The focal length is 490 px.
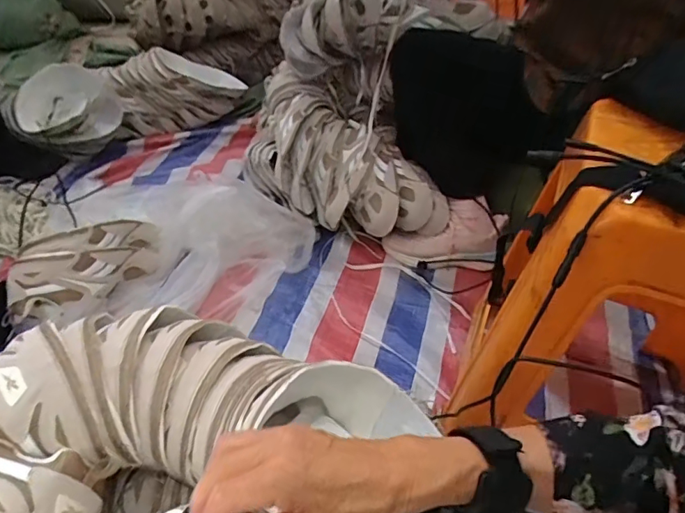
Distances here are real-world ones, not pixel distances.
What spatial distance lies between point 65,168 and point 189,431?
91.6cm

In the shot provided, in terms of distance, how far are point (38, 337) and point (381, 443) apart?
0.388 meters

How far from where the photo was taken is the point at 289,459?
0.267m

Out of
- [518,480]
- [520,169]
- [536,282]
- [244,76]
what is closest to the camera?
[518,480]

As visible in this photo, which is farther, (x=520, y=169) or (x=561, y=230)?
(x=520, y=169)

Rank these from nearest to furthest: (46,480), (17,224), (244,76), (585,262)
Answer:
1. (46,480)
2. (585,262)
3. (17,224)
4. (244,76)

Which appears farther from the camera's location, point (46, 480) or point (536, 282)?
point (536, 282)

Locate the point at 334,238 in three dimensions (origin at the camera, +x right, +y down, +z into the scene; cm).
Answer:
(-1.8, -3.9, 106.8)

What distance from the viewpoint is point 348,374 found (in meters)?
0.512

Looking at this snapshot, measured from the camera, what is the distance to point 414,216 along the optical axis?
100.2 centimetres

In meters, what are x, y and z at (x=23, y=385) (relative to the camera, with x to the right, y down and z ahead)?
(-0.299, 0.121, 0.453)

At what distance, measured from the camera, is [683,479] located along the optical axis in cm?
28.0

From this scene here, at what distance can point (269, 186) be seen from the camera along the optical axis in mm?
1049

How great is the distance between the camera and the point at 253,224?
990 mm

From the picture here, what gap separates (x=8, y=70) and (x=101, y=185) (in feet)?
2.390

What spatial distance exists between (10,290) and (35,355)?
406mm

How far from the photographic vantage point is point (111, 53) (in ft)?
4.583

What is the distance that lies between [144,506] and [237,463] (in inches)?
13.58

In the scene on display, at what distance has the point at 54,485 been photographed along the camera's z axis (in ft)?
1.402

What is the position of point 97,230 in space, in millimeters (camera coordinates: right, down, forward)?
(-437, -46, 870)

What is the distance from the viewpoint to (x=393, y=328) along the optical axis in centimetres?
91.4

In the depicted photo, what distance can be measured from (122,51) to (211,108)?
343 mm
